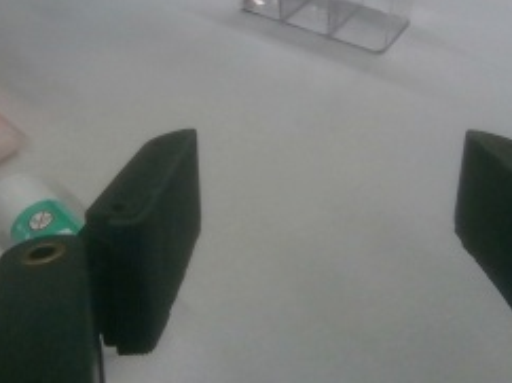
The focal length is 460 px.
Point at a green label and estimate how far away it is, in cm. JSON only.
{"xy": [45, 219], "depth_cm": 19.6}
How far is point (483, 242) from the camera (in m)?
0.089
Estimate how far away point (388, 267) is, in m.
0.208
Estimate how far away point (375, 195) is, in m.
0.237
